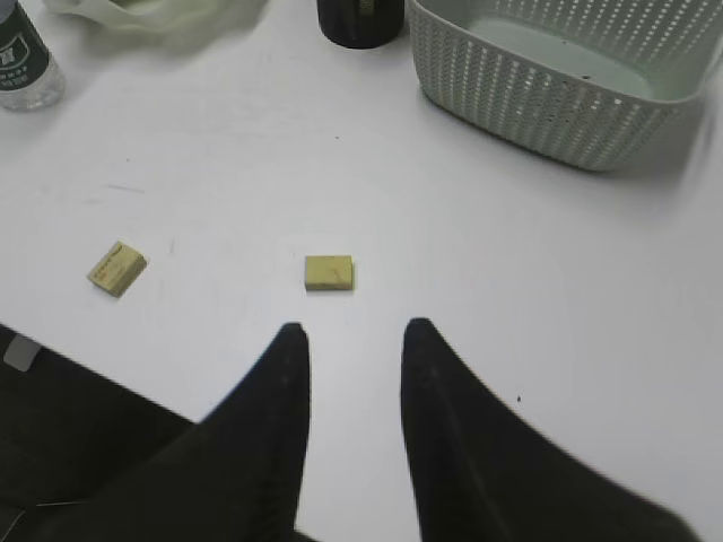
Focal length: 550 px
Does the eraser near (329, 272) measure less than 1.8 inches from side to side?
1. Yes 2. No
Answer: 1
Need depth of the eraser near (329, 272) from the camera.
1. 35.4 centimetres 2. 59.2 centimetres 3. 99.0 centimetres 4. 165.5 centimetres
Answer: 1
